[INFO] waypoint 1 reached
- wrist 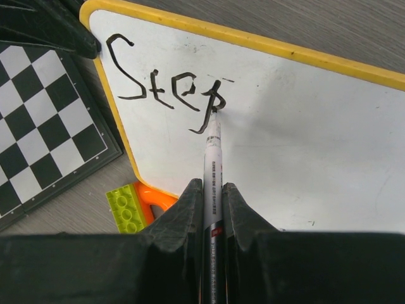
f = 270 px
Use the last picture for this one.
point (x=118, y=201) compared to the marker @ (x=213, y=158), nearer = the marker @ (x=213, y=158)
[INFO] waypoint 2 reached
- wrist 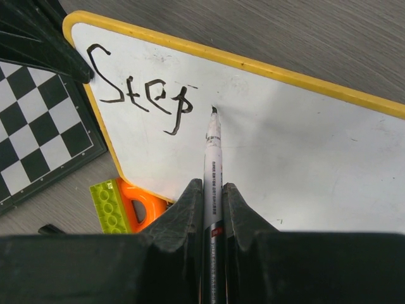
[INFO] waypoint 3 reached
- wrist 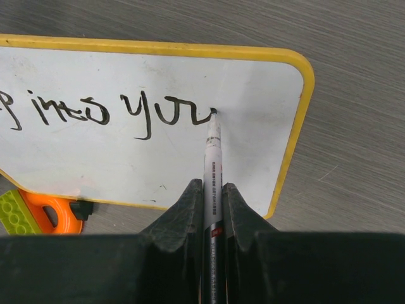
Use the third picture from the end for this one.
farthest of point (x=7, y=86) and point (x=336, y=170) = point (x=7, y=86)
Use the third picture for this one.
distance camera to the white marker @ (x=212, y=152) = 14.7 centimetres
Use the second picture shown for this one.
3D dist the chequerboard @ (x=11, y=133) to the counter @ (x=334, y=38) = 42.7 centimetres
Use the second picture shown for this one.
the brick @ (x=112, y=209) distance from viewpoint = 33.3 centimetres
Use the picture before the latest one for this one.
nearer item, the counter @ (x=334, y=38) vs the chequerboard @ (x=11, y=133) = the counter
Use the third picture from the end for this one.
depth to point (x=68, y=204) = 37.1 centimetres
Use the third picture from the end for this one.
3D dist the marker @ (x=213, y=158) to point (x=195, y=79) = 5.1 centimetres
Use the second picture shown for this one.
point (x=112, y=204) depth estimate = 33.3 centimetres
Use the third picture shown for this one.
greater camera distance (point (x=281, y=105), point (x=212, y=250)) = point (x=281, y=105)
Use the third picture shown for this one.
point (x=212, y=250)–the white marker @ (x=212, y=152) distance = 5.7 centimetres
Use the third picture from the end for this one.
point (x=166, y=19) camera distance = 14.2 centimetres
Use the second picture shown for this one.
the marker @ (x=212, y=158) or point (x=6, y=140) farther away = point (x=6, y=140)
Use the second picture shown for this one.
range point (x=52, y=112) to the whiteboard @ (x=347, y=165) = 35.4 centimetres
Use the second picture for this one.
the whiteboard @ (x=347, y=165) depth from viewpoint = 16.7 centimetres
